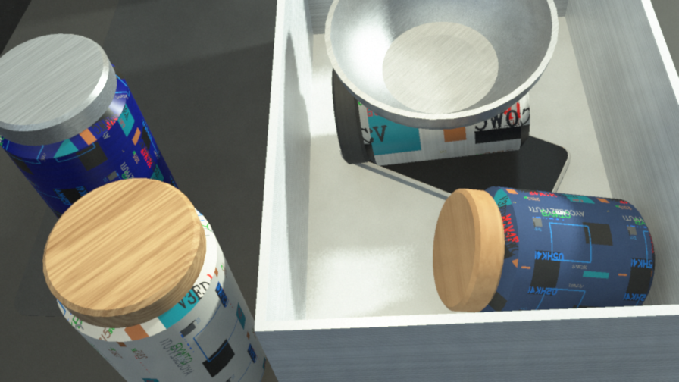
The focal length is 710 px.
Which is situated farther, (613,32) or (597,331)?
(613,32)

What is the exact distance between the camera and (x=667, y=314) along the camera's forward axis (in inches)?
10.99

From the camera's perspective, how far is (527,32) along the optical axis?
1.282 feet

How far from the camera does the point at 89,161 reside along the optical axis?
35.4 cm

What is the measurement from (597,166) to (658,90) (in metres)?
0.106

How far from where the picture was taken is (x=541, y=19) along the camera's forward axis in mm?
380

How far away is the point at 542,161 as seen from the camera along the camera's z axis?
45.7cm

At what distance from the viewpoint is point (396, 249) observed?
440 millimetres

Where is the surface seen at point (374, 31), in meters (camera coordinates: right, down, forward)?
(0.020, -0.092, 0.413)

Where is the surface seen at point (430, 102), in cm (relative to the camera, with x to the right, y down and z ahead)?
(5.0, -4.9, 39.3)

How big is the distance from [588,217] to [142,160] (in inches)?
9.21

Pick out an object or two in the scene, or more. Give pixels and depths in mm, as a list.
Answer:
- bowl [440, 56]: 408 mm
- jar [151, 286]: 279 mm

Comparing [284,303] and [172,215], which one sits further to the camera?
[284,303]

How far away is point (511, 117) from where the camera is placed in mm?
406

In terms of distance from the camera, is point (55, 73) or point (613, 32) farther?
point (613, 32)

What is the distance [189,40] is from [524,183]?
0.287 metres

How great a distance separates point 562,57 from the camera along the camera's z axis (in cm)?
51.6

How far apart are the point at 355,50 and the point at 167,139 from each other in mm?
177
